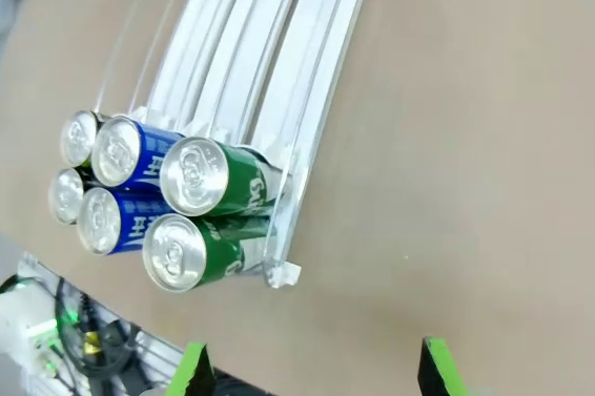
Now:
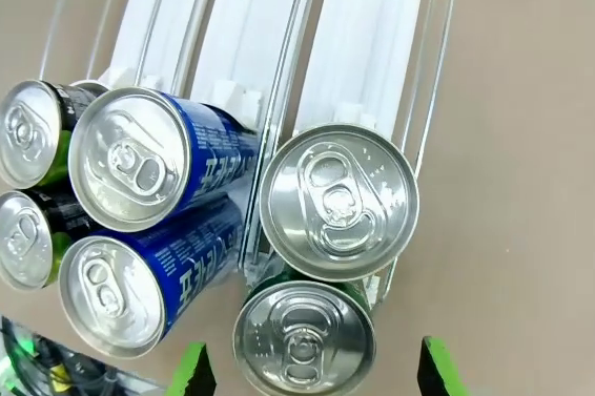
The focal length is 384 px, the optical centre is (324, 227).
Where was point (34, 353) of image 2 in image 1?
[76, 320]
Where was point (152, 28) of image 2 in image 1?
[173, 84]
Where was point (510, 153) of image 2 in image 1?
[409, 176]
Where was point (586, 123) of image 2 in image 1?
[490, 150]
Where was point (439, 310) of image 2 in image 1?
[347, 300]
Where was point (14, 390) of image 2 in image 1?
[52, 346]
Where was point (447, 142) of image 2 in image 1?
[355, 166]
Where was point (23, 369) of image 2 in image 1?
[65, 332]
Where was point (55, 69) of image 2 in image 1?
[114, 105]
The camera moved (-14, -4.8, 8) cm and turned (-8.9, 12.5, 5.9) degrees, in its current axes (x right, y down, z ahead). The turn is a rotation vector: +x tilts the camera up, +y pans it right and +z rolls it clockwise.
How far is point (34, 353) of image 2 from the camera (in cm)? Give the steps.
Match in image 1: (76, 320)
Lens distortion: too large to triangulate
Estimated depth ≈ 44.1 cm
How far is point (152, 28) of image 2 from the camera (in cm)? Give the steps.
Match in image 1: (173, 84)
Lens distortion: too large to triangulate
Estimated depth ≈ 23.4 cm
